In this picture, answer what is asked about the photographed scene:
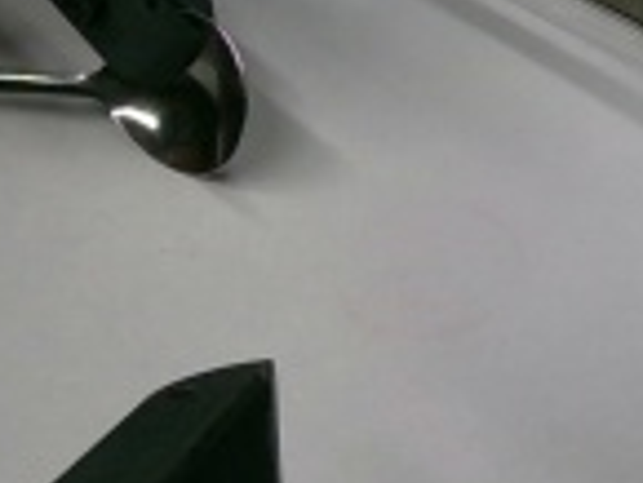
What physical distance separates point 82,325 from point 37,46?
0.119 metres

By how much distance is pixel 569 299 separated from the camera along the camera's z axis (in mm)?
188

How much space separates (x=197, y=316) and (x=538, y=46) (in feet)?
0.386

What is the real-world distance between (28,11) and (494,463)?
0.710 feet

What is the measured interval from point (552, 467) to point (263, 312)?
0.070 meters

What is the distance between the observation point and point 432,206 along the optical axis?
21.7 centimetres

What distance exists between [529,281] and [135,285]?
8.3cm

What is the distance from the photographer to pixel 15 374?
0.669ft

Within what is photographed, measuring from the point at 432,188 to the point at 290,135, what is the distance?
4.3cm

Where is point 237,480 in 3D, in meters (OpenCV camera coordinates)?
(-0.007, 0.020, 0.081)

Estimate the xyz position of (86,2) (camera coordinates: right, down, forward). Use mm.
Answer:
(-49, -52, 235)

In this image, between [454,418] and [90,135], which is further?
[90,135]

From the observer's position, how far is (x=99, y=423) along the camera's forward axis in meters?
0.190

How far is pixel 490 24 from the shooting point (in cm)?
26.9

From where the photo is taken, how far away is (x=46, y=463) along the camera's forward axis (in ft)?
0.606

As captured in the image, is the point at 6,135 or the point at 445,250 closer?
the point at 445,250

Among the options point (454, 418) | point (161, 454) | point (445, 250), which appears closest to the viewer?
point (161, 454)

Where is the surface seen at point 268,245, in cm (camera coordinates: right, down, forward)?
(-1.0, 0.1, 21.8)

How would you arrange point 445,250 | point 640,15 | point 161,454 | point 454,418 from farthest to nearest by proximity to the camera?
point 640,15 > point 445,250 > point 454,418 > point 161,454

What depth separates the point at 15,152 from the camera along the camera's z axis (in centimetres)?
26.2

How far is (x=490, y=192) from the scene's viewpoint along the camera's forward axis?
21.7 cm

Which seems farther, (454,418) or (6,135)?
(6,135)

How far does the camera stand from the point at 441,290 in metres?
0.198
